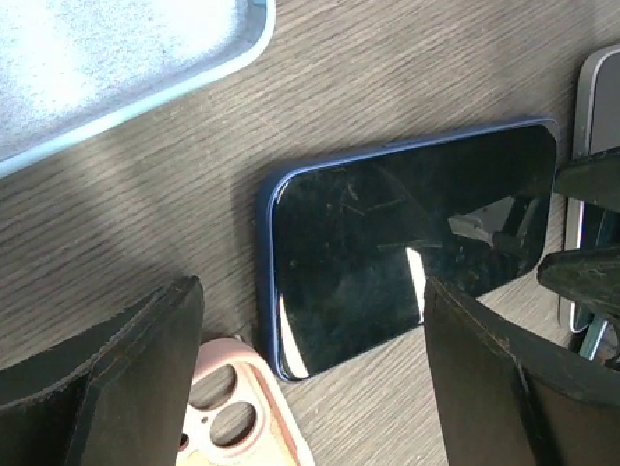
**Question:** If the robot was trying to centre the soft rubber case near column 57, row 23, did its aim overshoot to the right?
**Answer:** yes

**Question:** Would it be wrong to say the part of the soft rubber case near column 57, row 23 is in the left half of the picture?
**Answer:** no

